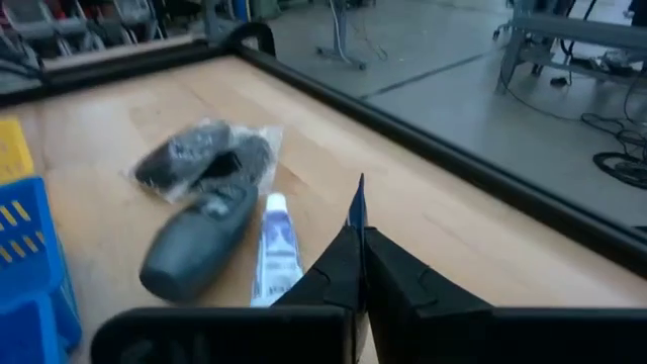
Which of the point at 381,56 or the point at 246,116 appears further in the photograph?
the point at 381,56

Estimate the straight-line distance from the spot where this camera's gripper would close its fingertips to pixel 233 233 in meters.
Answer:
0.129

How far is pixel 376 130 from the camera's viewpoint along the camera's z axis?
0.367 metres

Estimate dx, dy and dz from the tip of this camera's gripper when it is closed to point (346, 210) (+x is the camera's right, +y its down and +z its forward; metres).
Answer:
(0.007, 0.003, 0.161)

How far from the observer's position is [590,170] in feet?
5.556

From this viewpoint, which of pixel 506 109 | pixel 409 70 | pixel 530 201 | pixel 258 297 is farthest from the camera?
pixel 409 70

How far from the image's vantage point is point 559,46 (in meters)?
2.553

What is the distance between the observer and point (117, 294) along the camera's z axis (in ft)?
0.697

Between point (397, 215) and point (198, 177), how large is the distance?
0.562 ft

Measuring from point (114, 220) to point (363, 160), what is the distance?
22.5cm

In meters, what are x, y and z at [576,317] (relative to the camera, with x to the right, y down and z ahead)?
(0.027, 0.014, 0.034)

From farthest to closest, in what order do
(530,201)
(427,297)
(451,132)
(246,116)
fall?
(451,132), (246,116), (530,201), (427,297)

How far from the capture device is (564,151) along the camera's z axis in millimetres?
1841

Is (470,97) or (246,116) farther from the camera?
(470,97)

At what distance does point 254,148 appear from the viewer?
1.030 feet

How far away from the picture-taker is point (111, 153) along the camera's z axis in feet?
1.135

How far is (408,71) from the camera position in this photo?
2829 mm

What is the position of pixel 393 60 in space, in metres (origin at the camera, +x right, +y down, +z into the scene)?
(0.640, -1.159, 3.045)

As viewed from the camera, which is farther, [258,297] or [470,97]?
[470,97]

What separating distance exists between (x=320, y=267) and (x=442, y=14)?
200.13 inches

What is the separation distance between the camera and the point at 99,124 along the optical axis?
395 mm

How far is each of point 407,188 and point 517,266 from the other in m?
0.104

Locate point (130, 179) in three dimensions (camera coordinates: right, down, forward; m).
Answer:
(-0.184, -0.005, 0.309)

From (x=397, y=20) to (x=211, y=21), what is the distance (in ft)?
9.190

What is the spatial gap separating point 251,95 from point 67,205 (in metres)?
0.255

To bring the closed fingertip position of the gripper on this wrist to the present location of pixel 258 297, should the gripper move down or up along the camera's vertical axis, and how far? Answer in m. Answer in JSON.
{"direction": "down", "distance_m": 0.051}

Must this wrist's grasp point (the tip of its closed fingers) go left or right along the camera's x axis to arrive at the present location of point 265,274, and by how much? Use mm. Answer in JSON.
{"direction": "left", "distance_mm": 49}
